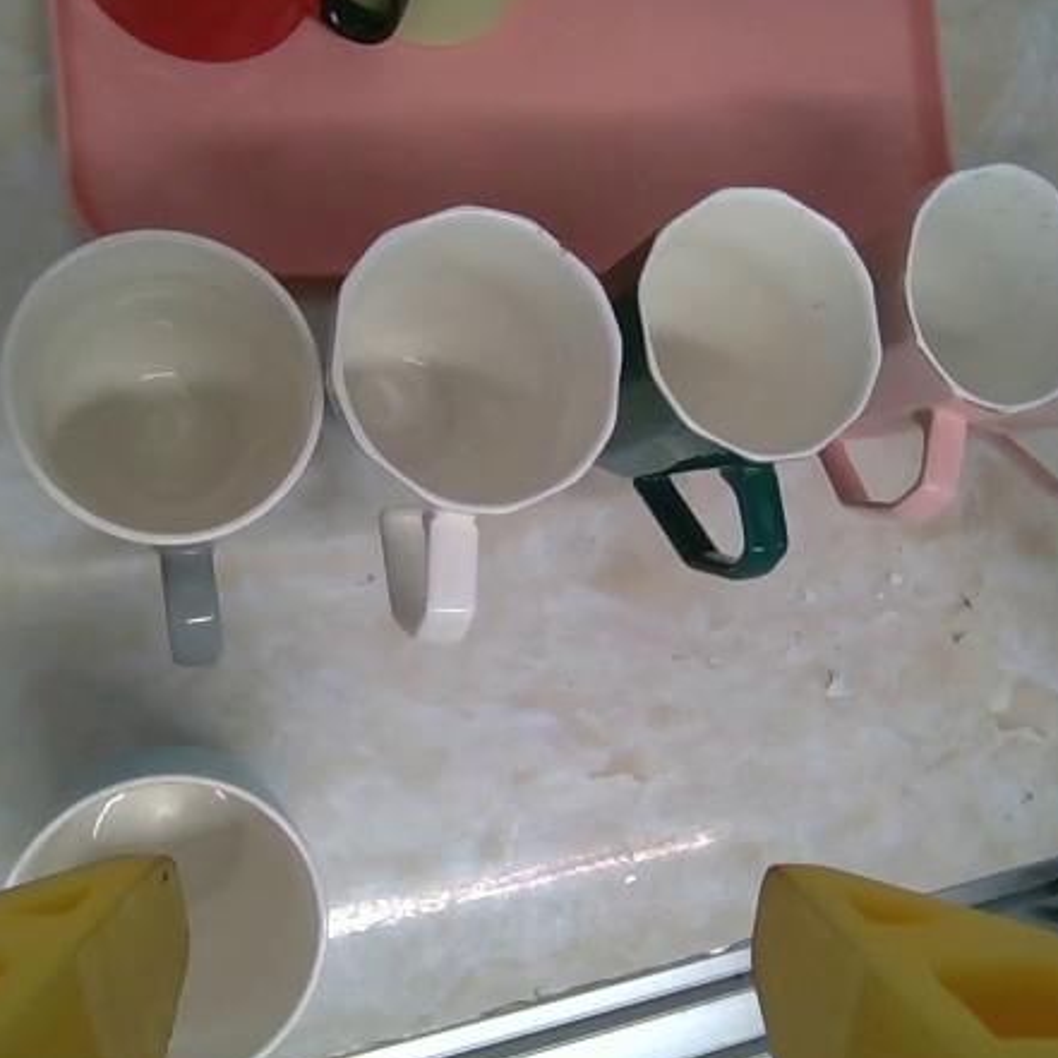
After mirroring the image horizontally, which of the two has the larger x coordinate, the teal mug at pixel (749, 325) or the white mug at pixel (476, 349)?

the white mug

When passing the white mug at pixel (476, 349) over to the teal mug at pixel (749, 325), does the object travel rightward in the photo?

yes

